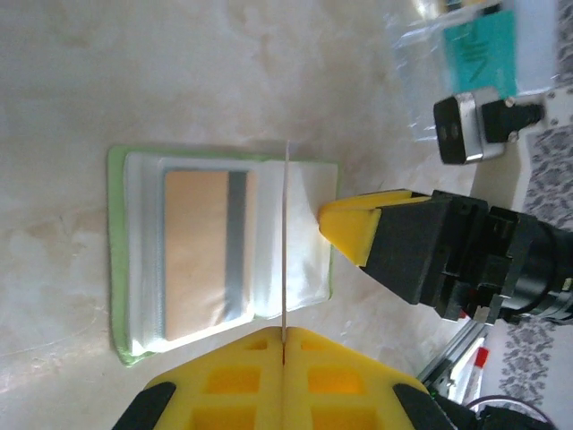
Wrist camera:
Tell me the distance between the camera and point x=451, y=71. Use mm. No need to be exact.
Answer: 325 millimeters.
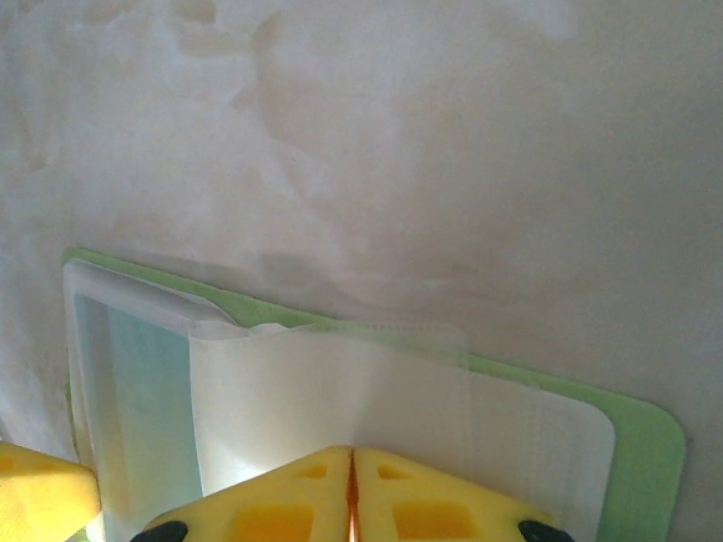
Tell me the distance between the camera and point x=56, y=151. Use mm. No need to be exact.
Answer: 144 millimeters.
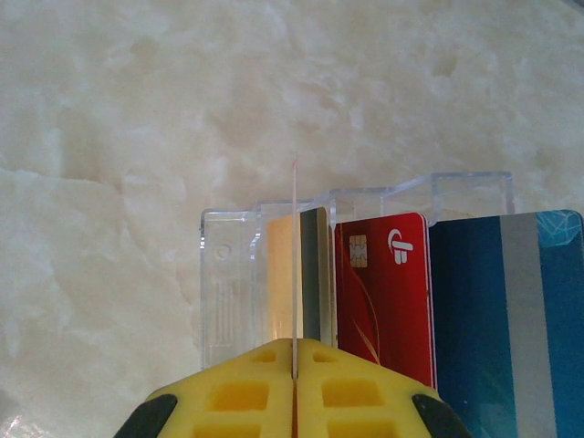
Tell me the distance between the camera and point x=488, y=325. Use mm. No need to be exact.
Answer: 99 millimeters.
